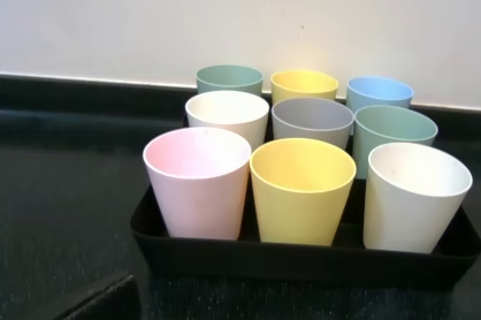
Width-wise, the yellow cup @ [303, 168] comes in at 2.6 in.
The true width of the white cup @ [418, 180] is 2.6 in.
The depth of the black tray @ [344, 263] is 10.7 in.
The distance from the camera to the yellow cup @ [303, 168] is 11.7 in.
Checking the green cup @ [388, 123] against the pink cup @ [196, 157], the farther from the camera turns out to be the green cup.
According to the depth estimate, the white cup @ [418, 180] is 12.0 in from the camera.
